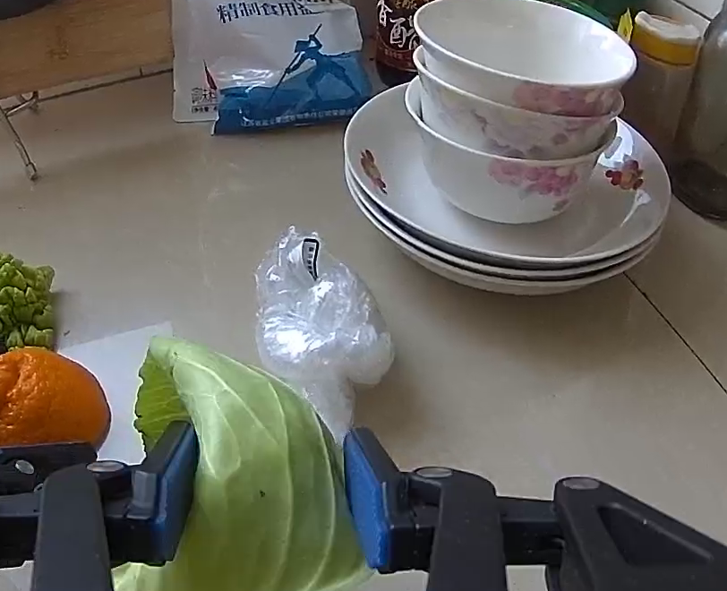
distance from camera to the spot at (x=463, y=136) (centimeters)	30.0
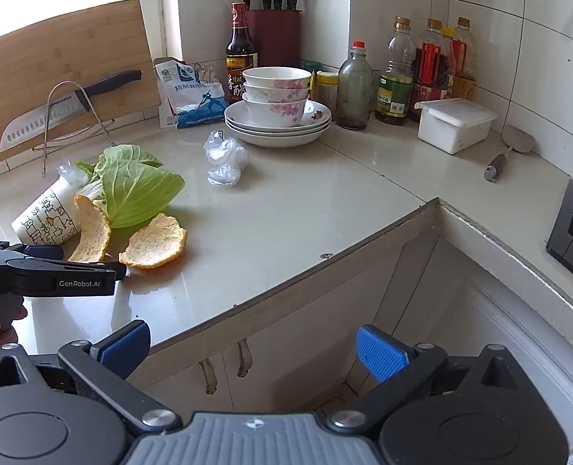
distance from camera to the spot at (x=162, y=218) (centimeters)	32.1
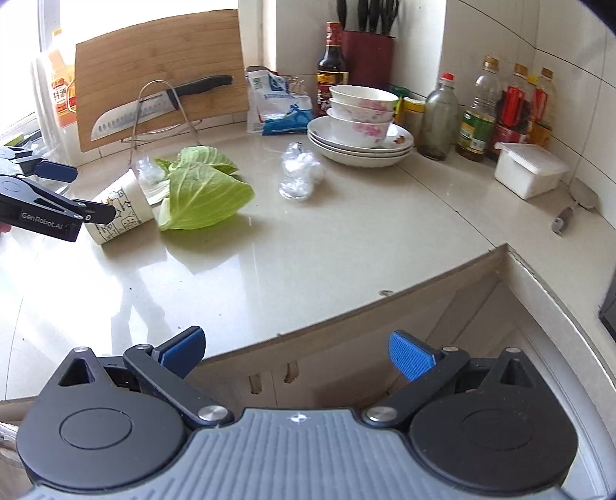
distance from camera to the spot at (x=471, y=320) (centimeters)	47.8
